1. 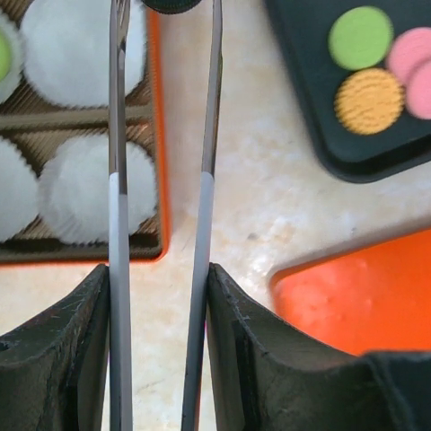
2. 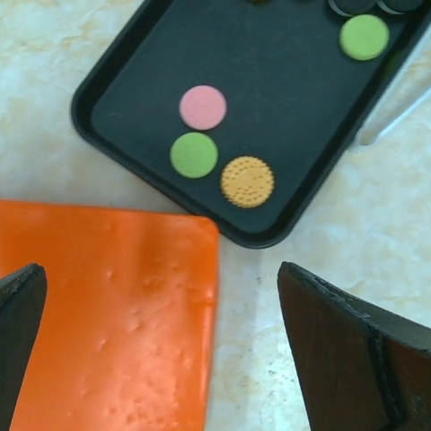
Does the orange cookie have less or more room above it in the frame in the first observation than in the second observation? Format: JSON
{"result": "less"}
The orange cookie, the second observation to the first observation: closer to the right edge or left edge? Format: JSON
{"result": "right edge"}
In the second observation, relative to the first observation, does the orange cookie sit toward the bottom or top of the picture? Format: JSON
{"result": "bottom"}
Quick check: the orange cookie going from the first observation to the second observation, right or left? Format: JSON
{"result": "left"}
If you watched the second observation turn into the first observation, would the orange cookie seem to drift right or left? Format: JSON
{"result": "right"}
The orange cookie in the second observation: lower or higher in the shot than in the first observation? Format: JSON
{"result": "lower"}
